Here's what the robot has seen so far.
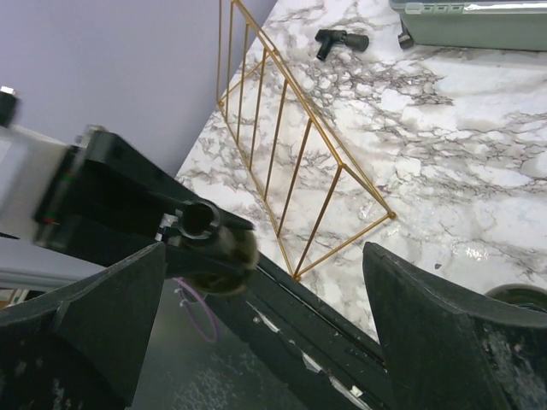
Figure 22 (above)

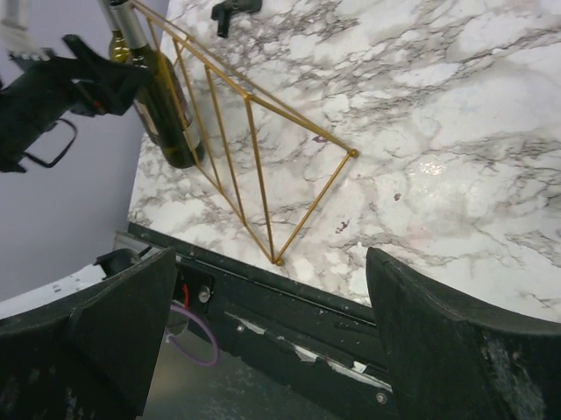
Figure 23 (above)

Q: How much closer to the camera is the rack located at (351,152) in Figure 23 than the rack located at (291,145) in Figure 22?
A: 23.2 cm
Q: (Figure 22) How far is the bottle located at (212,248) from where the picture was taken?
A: 21.7 cm
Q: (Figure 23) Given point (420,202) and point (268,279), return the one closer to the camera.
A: Point (420,202)
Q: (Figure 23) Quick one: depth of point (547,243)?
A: 32.0 cm
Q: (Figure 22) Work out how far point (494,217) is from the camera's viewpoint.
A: 44.8 cm
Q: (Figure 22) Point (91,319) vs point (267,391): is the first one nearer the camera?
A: Yes
